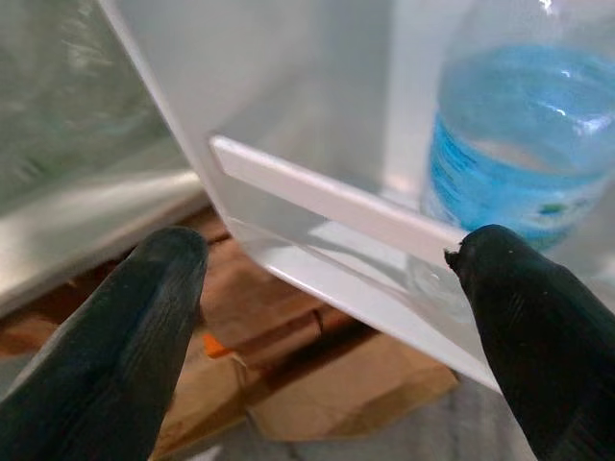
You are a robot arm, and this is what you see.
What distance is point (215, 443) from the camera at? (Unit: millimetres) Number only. 477
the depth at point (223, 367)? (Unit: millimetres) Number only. 510
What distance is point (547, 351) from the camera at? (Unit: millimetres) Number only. 67
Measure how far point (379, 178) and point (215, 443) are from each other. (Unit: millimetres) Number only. 404
